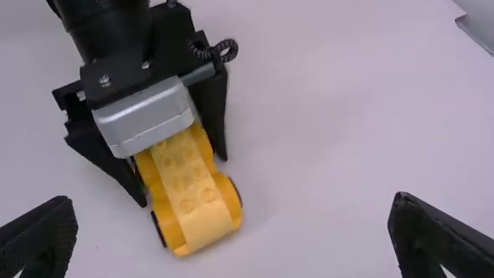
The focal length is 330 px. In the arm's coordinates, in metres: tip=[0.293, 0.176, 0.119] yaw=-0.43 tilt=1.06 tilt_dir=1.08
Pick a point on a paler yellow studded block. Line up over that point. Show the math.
Paler yellow studded block: pixel (196, 199)
Going straight down, the gripper lands at: (211, 273)
Error right in the picture ≈ -0.013 m
Error up in the picture ≈ 0.039 m
Picture right, in the arm's axes = (cos(yaw), sin(yaw)) = (cos(-0.43), sin(-0.43)) = (0.909, -0.417)
Picture up, in the arm's axes = (-sin(yaw), cos(yaw)) = (0.417, 0.909)
Move = error right × picture right + error up × picture up = -0.013 × (0.909, -0.417) + 0.039 × (0.417, 0.909) = (0.004, 0.041) m
Target = tip + move = (0.293, 0.176) + (0.004, 0.041) = (0.297, 0.217) m
Length of the move = √(0.004² + 0.041²) = 0.041 m
Lined up already (within 0.02 m)? 0.041 ≥ 0.02, so no
